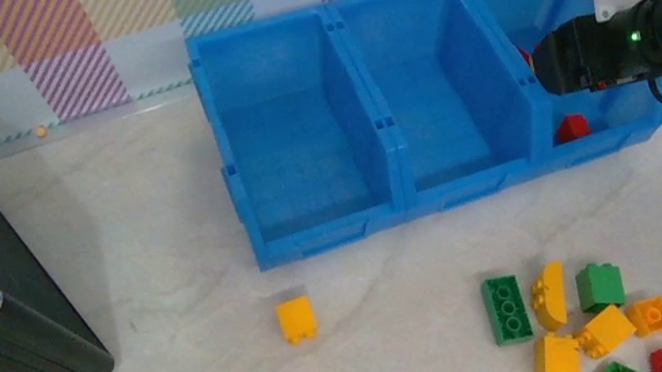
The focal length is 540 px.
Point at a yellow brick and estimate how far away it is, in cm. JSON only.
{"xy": [298, 321], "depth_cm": 50.3}
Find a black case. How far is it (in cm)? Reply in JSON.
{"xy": [37, 352], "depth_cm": 37.8}
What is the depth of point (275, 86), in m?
0.627
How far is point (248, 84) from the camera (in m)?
0.612
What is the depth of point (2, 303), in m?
0.324
